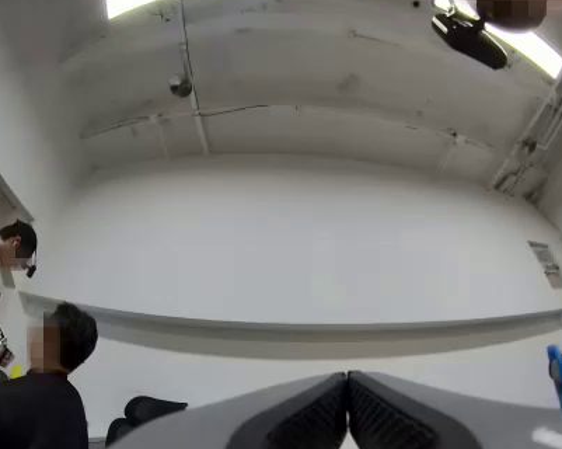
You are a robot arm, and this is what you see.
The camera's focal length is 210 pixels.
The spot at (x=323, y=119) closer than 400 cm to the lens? yes
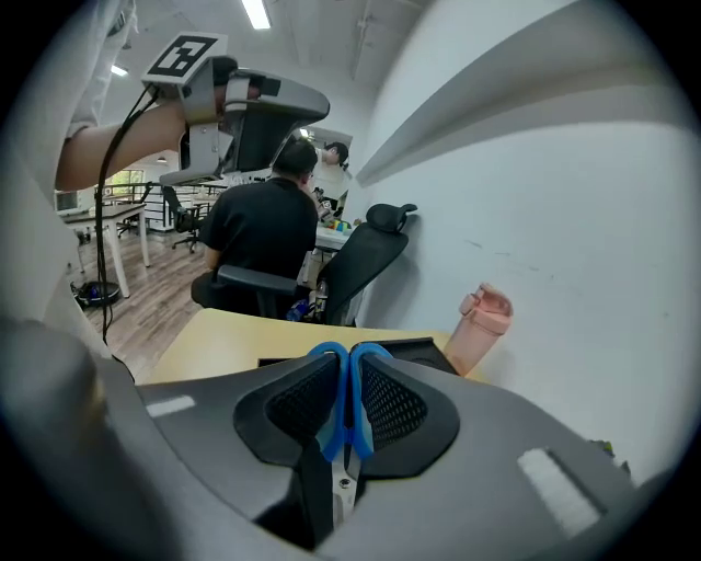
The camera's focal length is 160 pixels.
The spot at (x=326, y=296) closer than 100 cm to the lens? yes
